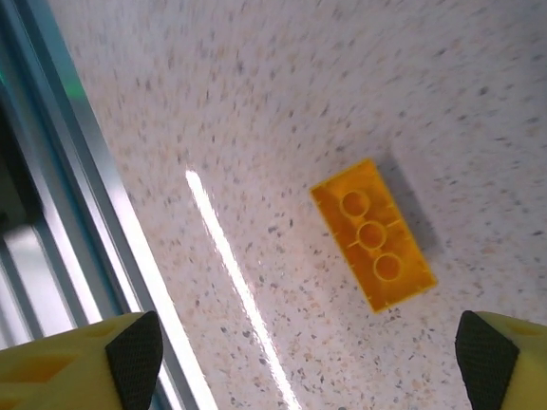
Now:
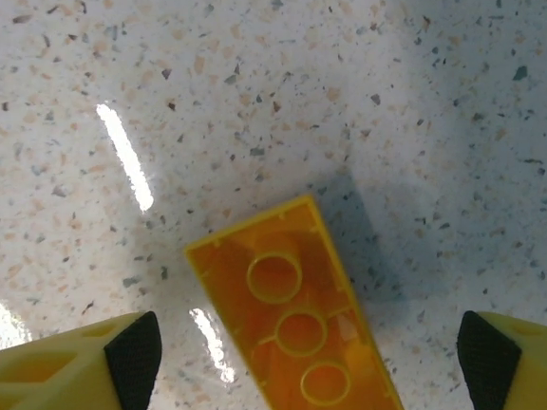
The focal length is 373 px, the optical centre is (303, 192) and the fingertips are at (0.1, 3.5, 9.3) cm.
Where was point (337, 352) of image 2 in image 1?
[393, 247]
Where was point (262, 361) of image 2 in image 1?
[352, 254]
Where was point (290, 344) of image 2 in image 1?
[366, 243]
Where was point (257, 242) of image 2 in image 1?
[345, 184]
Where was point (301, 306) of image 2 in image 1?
[371, 219]
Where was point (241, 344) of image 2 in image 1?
[340, 242]
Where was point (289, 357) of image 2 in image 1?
[366, 251]
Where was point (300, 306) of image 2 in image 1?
[370, 219]
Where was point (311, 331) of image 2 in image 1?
[377, 235]
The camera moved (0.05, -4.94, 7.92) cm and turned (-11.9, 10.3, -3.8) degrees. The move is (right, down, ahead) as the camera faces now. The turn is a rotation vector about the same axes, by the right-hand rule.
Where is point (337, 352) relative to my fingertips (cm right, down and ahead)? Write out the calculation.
Same point in image 1: (393, 247)
Lens distortion: small
Without the rotation = (393, 247) rotated by (11.9, -10.3, 3.8) degrees = (322, 172)
Parallax in y = 172 − 352 = -180 px
Pixels from centre = 172 − 192 = -20 px
Depth = (focal length × move down − pixels from centre × move ahead) ÷ parallax = (373 × (-4.94) − (-20) × 7.92) ÷ (-180) = (-1842.62 − (-158.4)) ÷ (-180) = -1684.22 ÷ (-180) = 9.4 cm
Right of the camera = (x − centre x) × depth ÷ focal length = (337 − 303) × 9.4 ÷ 373 = 0.9 cm
Down from the camera = (y − centre y) × depth ÷ focal length = (352 − 192) × 9.4 ÷ 373 = 4.0 cm
From the fingertips = (right, down, depth) − fingertips = (0.9, 4.0, 9.4) − (0.1, 3.5, 9.3) = (0.8, 0.5, 0.1) cm
Between the fingers? yes
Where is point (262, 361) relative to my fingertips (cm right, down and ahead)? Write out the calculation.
Same point in image 1: (352, 254)
Lens distortion: small
Without the rotation = (352, 254) rotated by (11.9, -10.3, 3.8) degrees = (283, 176)
Parallax in y = 176 − 361 = -185 px
Pixels from centre = 176 − 192 = -16 px
Depth = (focal length × move down − pixels from centre × move ahead) ÷ parallax = (373 × (-4.94) − (-16) × 7.92) ÷ (-185) = (-1842.62 − (-126.72)) ÷ (-185) = -1715.9 ÷ (-185) = 9.3 cm
Right of the camera = (x − centre x) × depth ÷ focal length = (262 − 303) × 9.3 ÷ 373 = -1.0 cm
Down from the camera = (y − centre y) × depth ÷ focal length = (361 − 192) × 9.3 ÷ 373 = 4.2 cm
From the fingertips = (right, down, depth) − fingertips = (-1.0, 4.2, 9.3) − (0.1, 3.5, 9.3) = (-1.1, 0.7, 0.0) cm
Between the fingers? yes
